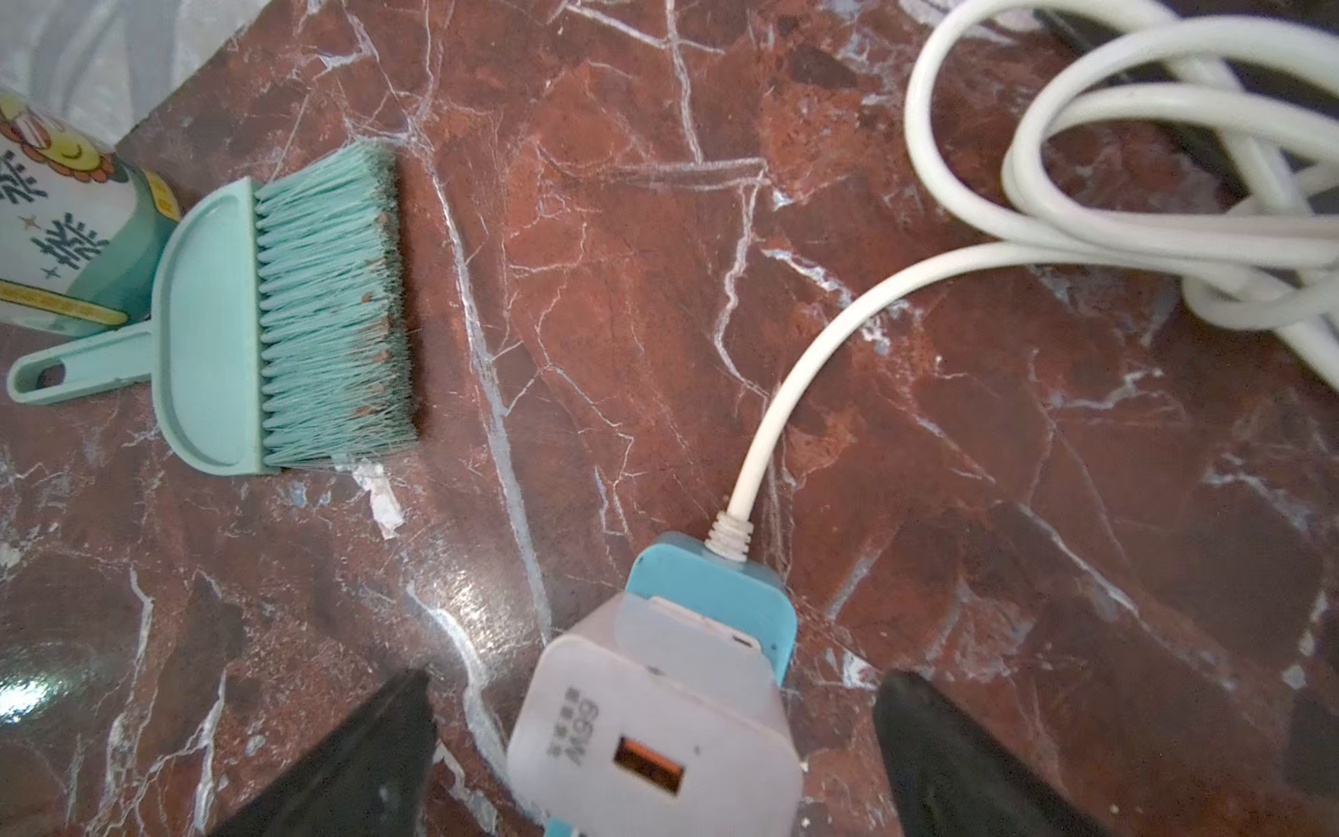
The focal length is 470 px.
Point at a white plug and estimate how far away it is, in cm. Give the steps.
Pixel: (653, 745)
Endpoints: (520, 714), (783, 714)
Span in pixels = 783 - 520 = 263 px
Actual span: about 4.9 cm
Depth = focal length * actual span / span in pixels = 470 * 4.9 / 263 = 8.8 cm
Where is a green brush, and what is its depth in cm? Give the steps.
Pixel: (272, 353)
Endpoints: (195, 206), (216, 473)
Span in pixels = sqrt((216 - 195)^2 + (473 - 206)^2) = 268 px
Actual span: about 11.1 cm
Depth = focal length * actual span / span in pixels = 470 * 11.1 / 268 = 19.5 cm
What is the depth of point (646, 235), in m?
0.182
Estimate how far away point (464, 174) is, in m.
0.197
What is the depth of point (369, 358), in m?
0.180
